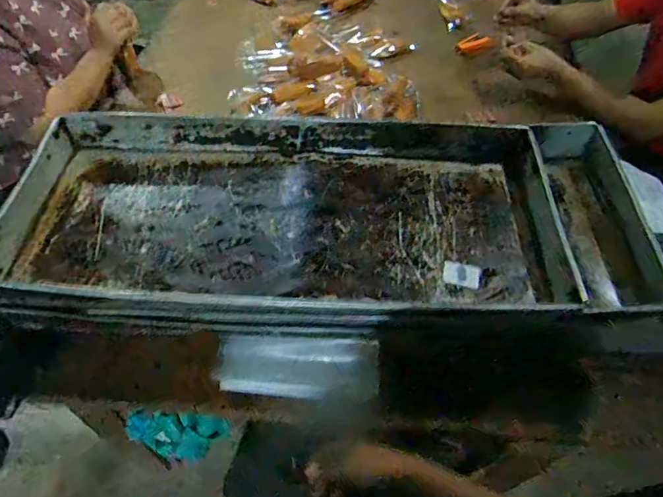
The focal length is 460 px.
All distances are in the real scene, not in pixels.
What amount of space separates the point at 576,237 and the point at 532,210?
77mm

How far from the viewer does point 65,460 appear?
1332 mm

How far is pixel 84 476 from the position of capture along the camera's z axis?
1.320 metres

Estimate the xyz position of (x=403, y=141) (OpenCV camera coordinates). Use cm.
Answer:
(12.9, -19.3, 84.8)

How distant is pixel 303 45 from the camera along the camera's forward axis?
1239mm

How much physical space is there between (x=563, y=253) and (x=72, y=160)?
32.46 inches

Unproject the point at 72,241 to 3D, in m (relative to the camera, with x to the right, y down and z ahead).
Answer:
(-0.408, -0.010, 0.719)

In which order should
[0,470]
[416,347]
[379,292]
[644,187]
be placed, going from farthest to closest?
[0,470] > [644,187] > [416,347] > [379,292]

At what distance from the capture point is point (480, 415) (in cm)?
76.0

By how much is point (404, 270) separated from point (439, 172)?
0.716ft

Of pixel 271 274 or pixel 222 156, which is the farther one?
pixel 222 156

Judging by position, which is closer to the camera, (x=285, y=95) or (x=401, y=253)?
(x=401, y=253)

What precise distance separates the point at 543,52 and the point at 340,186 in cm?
70.2

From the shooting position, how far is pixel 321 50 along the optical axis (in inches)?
47.79

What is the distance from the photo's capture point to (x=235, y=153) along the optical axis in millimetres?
832

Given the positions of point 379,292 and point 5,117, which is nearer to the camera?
point 379,292

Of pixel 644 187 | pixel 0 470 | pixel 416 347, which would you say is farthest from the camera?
pixel 0 470

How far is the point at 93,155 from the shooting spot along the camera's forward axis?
0.840 metres

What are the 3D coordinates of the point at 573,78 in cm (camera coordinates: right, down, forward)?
(60.0, -42.3, 118.8)

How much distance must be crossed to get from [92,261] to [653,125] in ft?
4.319

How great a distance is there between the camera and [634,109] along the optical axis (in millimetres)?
1236

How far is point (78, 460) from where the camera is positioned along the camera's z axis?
4.378 ft

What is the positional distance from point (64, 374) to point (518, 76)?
3.799 feet
